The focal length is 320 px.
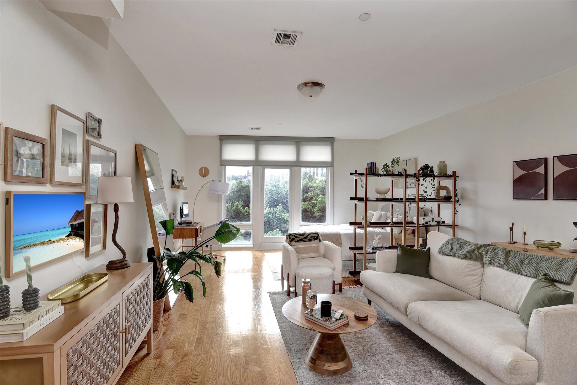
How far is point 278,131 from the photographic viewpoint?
7059 mm

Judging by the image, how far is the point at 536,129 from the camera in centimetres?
400

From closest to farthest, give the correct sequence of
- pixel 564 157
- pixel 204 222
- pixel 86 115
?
pixel 86 115 < pixel 564 157 < pixel 204 222

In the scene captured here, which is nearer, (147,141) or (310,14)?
(310,14)

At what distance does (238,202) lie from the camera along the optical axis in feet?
25.2

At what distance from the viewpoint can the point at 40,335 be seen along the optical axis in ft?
4.40

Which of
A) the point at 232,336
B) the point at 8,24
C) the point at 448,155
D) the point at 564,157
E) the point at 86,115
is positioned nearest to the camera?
the point at 8,24

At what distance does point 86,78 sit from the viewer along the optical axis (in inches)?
93.0

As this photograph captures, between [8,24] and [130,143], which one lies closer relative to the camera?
[8,24]

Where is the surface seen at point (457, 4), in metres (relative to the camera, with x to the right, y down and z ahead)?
(1.24, -1.39, 2.33)

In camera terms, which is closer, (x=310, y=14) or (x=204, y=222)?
(x=310, y=14)

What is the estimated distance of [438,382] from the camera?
2301mm

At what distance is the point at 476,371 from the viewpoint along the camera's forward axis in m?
2.10

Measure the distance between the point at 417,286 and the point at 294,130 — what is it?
4.58 meters

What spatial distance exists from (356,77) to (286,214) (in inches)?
179

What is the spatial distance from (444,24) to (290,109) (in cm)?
289

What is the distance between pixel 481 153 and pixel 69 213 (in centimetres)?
526

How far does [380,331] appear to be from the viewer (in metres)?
3.15

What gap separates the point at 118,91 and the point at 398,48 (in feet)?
8.85

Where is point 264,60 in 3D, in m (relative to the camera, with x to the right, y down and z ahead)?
(-0.25, -1.37, 3.28)

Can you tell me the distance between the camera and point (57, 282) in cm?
198

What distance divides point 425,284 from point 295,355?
1.52 meters

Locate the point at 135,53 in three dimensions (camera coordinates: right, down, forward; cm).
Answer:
(-153, -139, 315)
